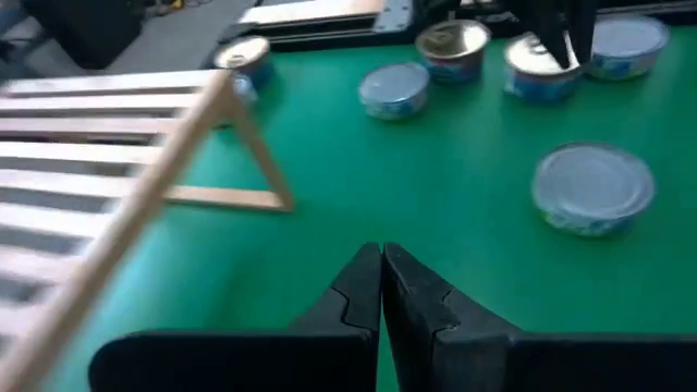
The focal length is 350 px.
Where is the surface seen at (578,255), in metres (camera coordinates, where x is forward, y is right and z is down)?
(0.292, 0.190, 0.047)

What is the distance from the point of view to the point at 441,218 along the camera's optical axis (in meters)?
0.343

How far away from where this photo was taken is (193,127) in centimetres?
24.1

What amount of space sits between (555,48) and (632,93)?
217 mm

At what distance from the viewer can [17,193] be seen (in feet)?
0.755

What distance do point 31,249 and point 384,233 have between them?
0.853ft

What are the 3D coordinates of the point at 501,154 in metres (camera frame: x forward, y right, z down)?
(0.373, 0.160, -0.048)

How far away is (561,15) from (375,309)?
271 mm

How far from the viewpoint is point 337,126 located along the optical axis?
0.461 meters

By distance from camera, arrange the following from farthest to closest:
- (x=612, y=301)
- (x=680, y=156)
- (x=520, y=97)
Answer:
(x=520, y=97) > (x=680, y=156) > (x=612, y=301)

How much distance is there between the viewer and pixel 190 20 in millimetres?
3060

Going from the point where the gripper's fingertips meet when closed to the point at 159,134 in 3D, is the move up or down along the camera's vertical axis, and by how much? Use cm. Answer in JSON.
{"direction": "up", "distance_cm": 6.4}

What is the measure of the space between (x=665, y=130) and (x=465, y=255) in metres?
0.245

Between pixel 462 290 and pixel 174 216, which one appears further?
pixel 174 216

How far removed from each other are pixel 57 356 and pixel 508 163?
38.0 centimetres

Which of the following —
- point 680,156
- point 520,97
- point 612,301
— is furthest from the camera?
point 520,97

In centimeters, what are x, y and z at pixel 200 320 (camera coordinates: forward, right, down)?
(33.2, -14.3, 11.5)

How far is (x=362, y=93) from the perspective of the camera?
0.441 metres

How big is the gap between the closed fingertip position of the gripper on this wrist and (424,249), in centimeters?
22.6

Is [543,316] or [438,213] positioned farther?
[438,213]

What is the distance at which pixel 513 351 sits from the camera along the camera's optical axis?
0.036 m

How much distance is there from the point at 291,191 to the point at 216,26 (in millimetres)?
2982

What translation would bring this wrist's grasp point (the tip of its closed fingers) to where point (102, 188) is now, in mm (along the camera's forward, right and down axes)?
(97, -157, -25)

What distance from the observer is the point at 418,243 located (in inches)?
13.05

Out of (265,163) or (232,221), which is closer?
(265,163)

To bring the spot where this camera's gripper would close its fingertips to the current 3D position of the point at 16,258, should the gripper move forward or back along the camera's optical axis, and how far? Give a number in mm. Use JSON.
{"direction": "forward", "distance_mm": 73}

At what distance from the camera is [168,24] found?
3104 millimetres
